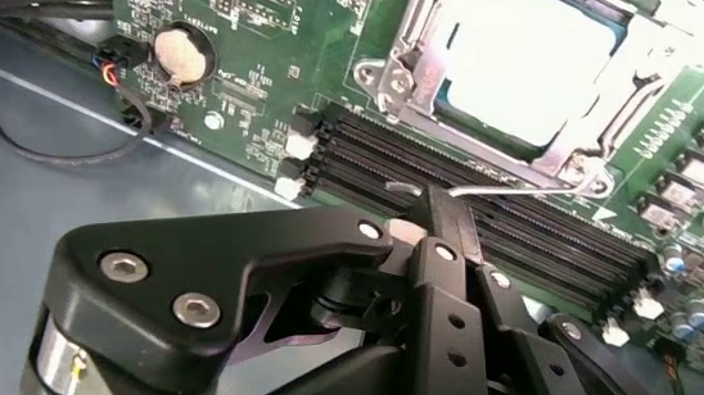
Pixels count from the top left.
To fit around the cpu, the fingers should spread 0.045 m.
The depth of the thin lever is 0.194 m.
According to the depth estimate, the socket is 0.174 m from the camera.
